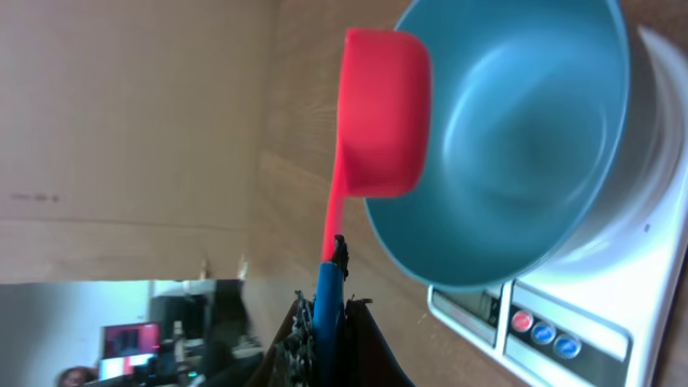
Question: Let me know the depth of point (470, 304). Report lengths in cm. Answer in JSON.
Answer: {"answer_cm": 26.1}

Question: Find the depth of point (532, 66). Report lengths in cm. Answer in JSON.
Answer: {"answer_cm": 20.3}

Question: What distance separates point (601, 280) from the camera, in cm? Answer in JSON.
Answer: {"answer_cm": 18.1}

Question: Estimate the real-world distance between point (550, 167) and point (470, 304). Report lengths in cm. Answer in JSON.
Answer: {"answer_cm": 12.2}

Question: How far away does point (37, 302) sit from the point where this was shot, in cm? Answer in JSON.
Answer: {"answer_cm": 273.8}

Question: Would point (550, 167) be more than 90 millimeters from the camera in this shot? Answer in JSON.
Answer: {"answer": true}

